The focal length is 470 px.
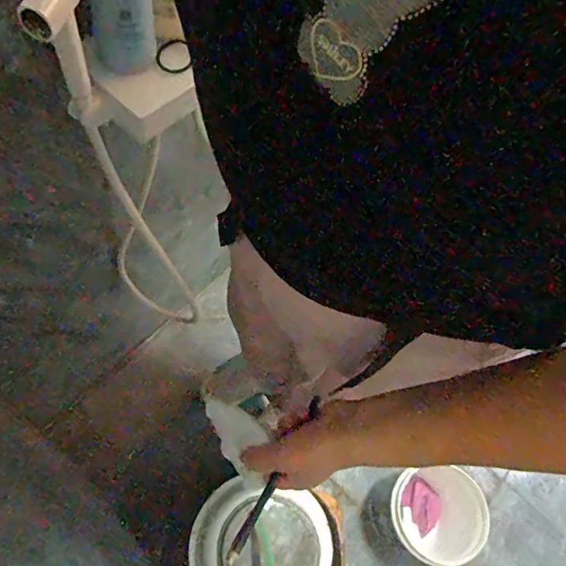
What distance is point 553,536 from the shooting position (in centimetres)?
161.6

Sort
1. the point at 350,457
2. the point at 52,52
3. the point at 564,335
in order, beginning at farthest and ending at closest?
the point at 52,52, the point at 350,457, the point at 564,335

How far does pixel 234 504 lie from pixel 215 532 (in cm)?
7.8

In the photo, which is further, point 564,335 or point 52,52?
point 52,52

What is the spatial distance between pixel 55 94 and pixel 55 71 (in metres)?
0.025

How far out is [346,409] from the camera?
0.424 metres

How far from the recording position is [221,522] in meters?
1.091

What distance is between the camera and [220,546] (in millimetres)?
1061

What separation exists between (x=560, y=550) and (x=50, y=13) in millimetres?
1986

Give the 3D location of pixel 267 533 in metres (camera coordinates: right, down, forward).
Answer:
(-0.037, 0.595, 1.090)

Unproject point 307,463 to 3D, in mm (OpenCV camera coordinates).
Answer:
(22, 165, 422)

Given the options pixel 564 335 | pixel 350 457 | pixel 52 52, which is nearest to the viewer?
pixel 564 335

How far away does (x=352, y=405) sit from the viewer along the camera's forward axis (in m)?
0.424

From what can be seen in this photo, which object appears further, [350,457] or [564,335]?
[350,457]

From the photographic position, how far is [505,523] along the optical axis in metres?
1.638

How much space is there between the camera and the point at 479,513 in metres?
1.496

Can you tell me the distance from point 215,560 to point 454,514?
0.863 meters

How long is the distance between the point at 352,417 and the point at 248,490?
2.680 feet

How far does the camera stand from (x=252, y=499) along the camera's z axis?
1111 mm

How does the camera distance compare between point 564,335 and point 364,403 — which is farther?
point 364,403

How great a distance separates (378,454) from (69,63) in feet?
1.725

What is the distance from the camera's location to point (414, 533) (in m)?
1.527

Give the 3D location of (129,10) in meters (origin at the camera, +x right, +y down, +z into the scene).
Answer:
(-0.174, -0.306, 0.544)
